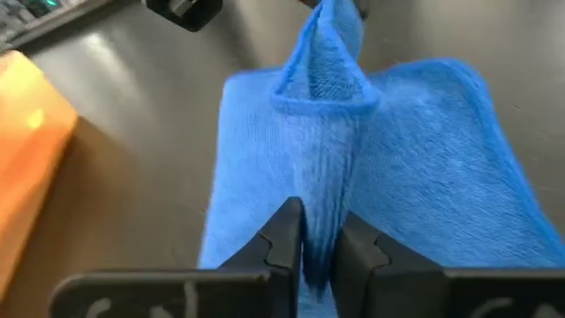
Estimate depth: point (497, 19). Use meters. Roughly 0.190 m.
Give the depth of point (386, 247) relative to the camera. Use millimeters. Roughly 67 mm.
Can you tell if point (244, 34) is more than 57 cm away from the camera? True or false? False.
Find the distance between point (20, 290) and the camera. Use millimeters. Roughly 184 mm.
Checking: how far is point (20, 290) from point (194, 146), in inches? Roughly 5.7 in.
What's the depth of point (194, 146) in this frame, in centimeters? Roughly 21.3 cm.
